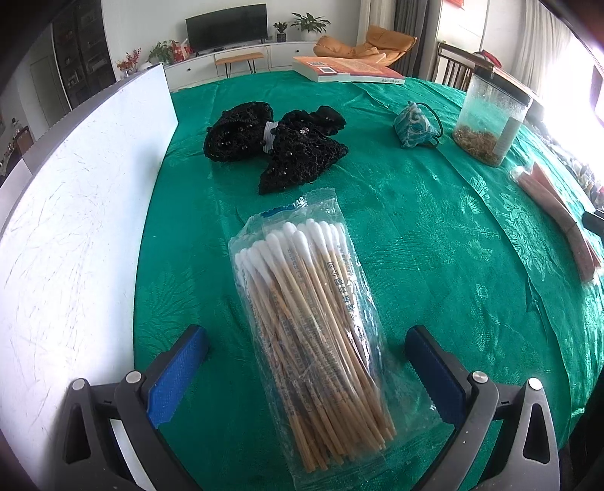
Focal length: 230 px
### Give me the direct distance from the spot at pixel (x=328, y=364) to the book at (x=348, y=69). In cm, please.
Close to 47.9 centimetres.

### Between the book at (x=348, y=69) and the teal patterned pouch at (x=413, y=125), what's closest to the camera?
Closer: the teal patterned pouch

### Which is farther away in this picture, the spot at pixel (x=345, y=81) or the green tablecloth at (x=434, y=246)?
The spot at pixel (x=345, y=81) is the farther one.

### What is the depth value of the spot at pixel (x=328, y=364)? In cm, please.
Roughly 8.2 centimetres.

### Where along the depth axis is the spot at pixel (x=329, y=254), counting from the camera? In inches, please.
Maybe 4.2 inches.

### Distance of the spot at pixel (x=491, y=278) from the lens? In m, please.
I'd say 0.126 metres.

